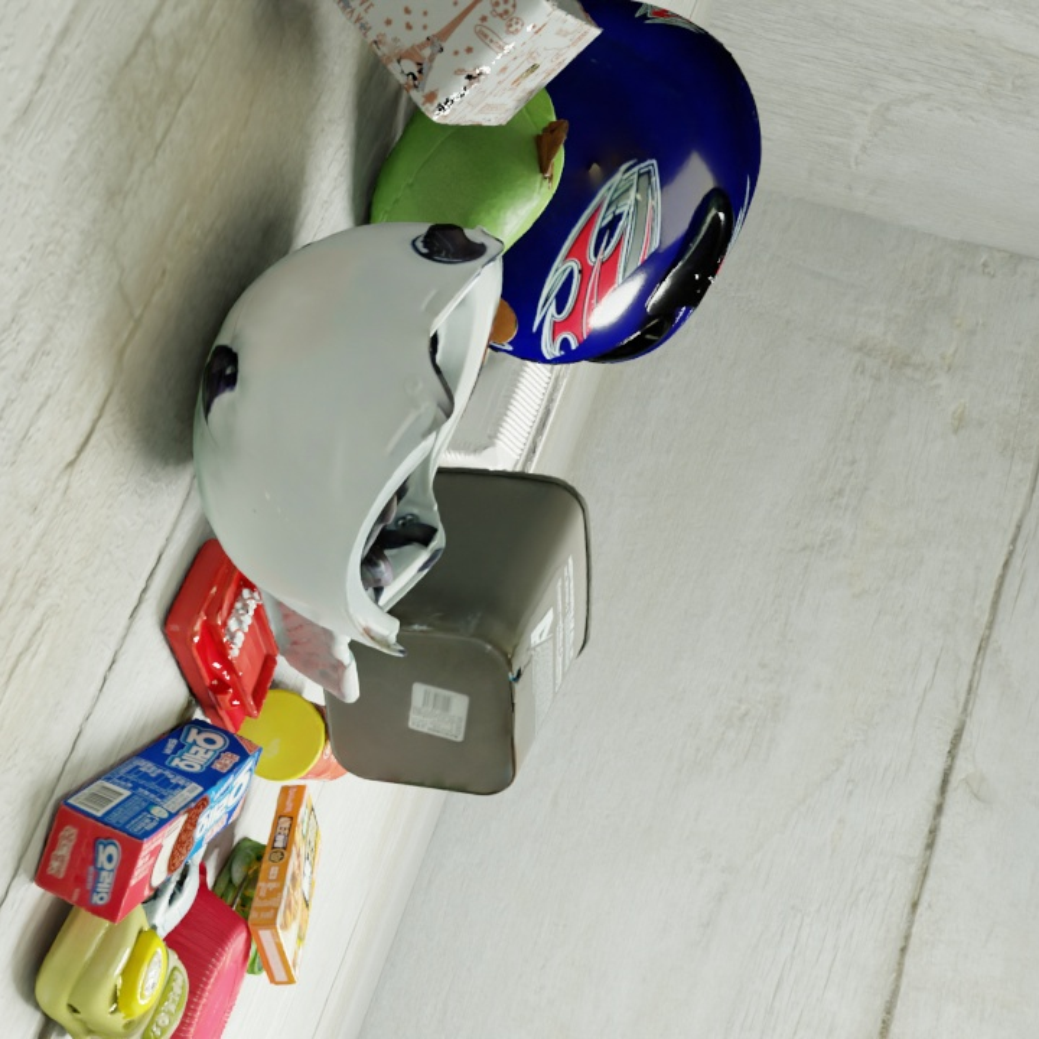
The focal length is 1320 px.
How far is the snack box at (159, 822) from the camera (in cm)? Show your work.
Opposite edges: (54, 895), (234, 734)
Real size ≈ 15.1 cm
Apparent size = √((234 - 54)² + (895 - 734)²) = 241 px
Depth = focal length · real size / apparent size = 1320 · 15.1 / 241 = 82.7 cm
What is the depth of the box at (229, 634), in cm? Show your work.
Opposite edges: (217, 540), (217, 725)
Real size ≈ 12.4 cm
Apparent size = 725 - 540 = 185 px
Depth = focal length · real size / apparent size = 1320 · 12.4 / 185 = 88.5 cm
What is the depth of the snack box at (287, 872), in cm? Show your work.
Opposite edges: (304, 784), (271, 982)
Real size ≈ 16.6 cm
Apparent size = √((304 - 271)² + (982 - 784)²) = 201 px
Depth = focal length · real size / apparent size = 1320 · 16.6 / 201 = 109.0 cm
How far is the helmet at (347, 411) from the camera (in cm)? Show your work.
Opposite edges: (421, 222), (330, 632)
Real size ≈ 23.8 cm
Apparent size = √((421 - 330)² + (632 - 222)²) = 420 px
Depth = focal length · real size / apparent size = 1320 · 23.8 / 420 = 74.8 cm
